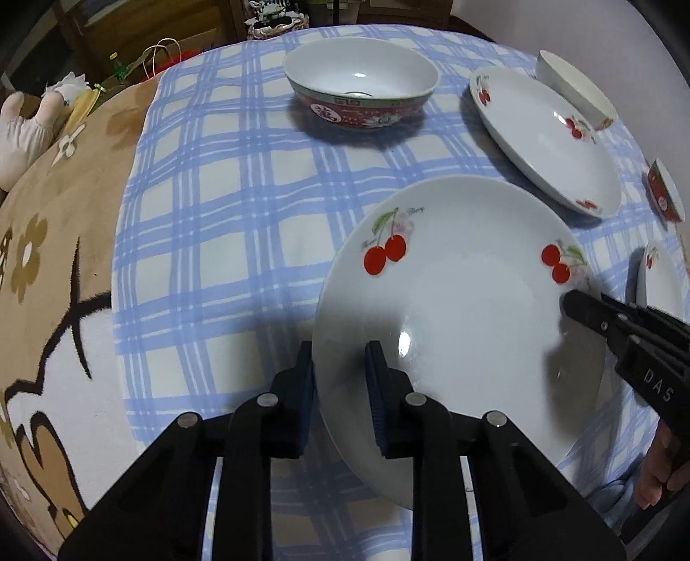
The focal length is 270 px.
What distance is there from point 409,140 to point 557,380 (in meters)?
0.201

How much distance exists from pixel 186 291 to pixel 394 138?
0.571ft

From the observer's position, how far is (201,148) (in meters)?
0.157

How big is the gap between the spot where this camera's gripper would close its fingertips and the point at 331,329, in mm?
22

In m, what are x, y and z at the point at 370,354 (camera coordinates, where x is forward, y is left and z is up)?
(0.107, -0.012, -0.030)

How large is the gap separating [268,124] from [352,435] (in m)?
0.207

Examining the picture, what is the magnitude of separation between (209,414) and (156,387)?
0.039m

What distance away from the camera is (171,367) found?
0.122 metres

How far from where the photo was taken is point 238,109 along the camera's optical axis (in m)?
0.174

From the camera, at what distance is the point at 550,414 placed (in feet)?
0.382

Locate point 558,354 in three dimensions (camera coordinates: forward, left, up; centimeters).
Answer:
(12.8, -14.5, -4.9)

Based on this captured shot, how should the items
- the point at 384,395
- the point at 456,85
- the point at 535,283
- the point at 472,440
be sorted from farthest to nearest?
the point at 456,85, the point at 535,283, the point at 384,395, the point at 472,440

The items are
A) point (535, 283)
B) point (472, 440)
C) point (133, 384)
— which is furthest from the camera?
point (535, 283)

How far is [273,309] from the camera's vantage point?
13.3 centimetres

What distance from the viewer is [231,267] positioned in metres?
0.138

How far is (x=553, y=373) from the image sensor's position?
0.126 m

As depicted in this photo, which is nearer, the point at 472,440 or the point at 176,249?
the point at 472,440

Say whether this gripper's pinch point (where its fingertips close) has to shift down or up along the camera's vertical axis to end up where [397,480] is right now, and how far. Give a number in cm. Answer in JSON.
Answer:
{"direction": "down", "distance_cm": 5.6}

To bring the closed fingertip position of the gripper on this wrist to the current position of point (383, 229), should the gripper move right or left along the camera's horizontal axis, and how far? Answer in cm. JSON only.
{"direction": "right", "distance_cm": 2.1}

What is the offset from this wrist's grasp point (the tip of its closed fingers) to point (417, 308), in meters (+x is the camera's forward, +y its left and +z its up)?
(0.007, -0.041, 0.020)

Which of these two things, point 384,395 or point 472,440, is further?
point 384,395

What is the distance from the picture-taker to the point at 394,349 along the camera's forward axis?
0.430 feet

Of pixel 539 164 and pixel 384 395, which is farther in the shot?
pixel 539 164

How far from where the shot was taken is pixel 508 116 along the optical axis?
0.183m

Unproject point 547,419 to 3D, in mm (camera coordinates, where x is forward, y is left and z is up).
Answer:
(116, -134, -90)

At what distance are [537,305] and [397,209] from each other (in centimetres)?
11.3

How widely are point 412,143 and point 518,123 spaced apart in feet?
0.431
